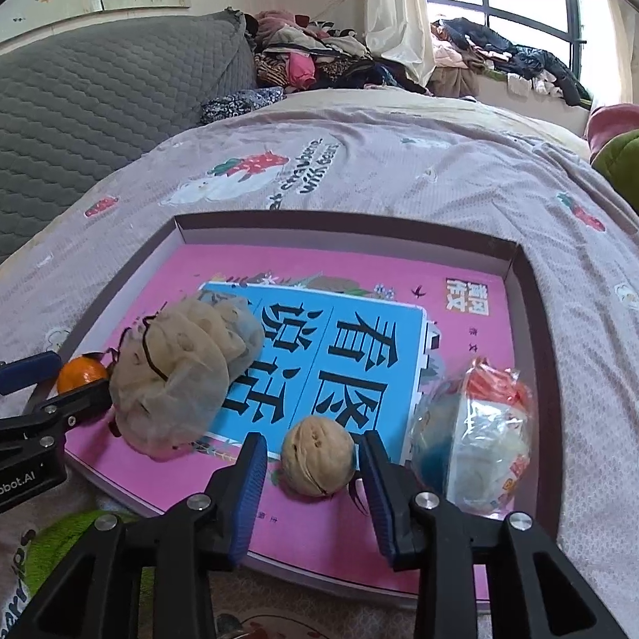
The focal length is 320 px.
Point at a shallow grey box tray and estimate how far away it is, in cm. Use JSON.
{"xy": [541, 329], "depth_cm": 14.7}
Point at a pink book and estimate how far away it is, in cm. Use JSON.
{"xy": [474, 329], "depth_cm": 17.9}
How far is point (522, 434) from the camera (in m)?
0.09
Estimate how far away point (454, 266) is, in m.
0.21
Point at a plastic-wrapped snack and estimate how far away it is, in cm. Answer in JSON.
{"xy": [479, 437], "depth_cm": 9.4}
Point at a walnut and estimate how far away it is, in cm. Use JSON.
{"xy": [318, 456], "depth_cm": 12.2}
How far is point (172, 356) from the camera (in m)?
0.14
